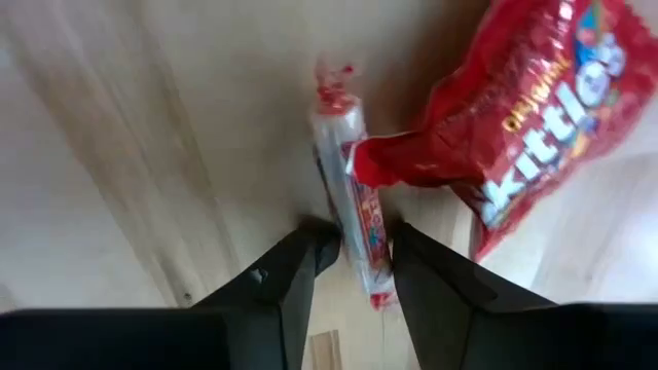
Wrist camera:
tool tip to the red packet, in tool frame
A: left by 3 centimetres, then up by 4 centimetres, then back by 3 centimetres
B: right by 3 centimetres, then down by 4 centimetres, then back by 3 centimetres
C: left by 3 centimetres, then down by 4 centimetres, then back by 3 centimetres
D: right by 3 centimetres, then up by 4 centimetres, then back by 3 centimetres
D: right by 3 centimetres, then up by 4 centimetres, then back by 3 centimetres
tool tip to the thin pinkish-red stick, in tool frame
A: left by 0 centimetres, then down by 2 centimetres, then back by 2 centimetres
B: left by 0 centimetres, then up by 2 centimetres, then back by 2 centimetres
B: left by 0 centimetres, then up by 2 centimetres, then back by 2 centimetres
